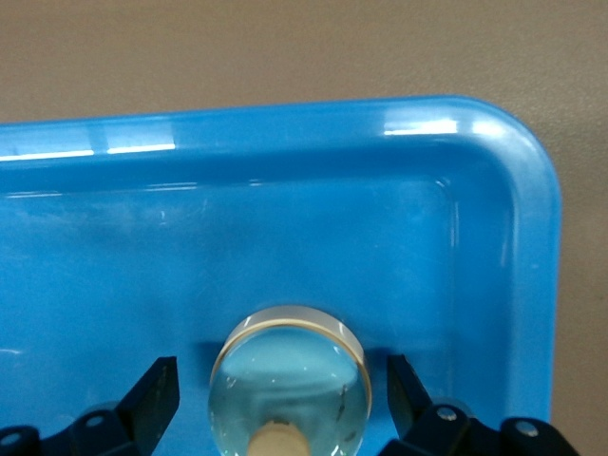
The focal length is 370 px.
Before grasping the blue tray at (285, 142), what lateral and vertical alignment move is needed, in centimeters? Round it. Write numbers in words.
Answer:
Zero centimetres to the right; nine centimetres up
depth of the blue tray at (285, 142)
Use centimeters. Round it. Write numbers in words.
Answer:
Eleven centimetres
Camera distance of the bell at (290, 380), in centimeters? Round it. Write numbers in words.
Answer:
Twelve centimetres
